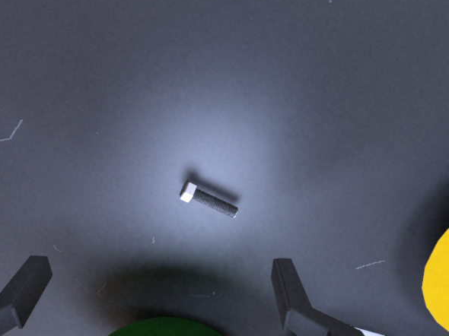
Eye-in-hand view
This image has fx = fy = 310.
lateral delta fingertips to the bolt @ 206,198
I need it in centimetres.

2.0 cm right

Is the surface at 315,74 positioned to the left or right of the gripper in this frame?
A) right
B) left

A

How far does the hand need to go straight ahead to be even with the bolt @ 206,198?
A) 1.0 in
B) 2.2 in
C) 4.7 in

A

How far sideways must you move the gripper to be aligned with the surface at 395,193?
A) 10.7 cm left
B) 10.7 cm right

B

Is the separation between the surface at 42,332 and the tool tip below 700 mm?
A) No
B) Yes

B

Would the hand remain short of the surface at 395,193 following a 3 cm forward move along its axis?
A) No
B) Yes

A

